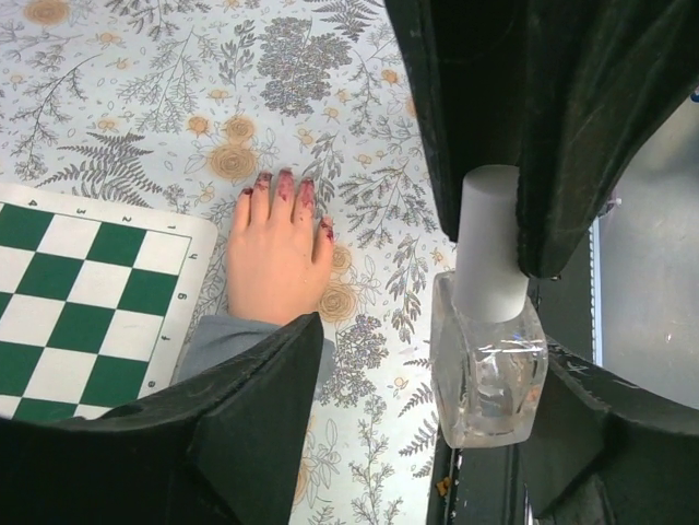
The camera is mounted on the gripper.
Q: Would tapping the bottle located at (487, 333) from the right move it closer to the middle of the image?
A: Yes.
Q: Moving sideways at a steady speed, the white cap located at (490, 281) would exit the picture slowest by heading which way, right or left?
A: Left.
